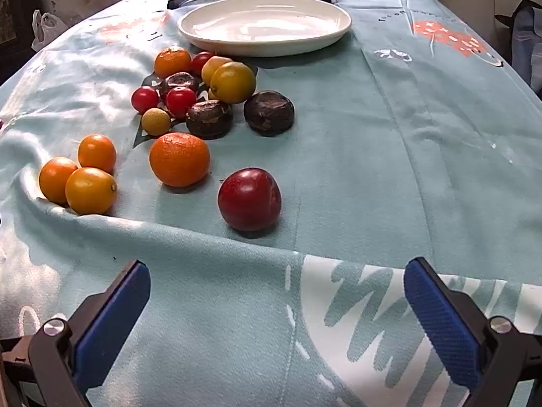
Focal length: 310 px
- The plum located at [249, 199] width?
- 38 millimetres
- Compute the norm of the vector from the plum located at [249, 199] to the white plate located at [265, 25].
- 372 millimetres
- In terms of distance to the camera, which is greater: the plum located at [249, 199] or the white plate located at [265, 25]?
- the white plate
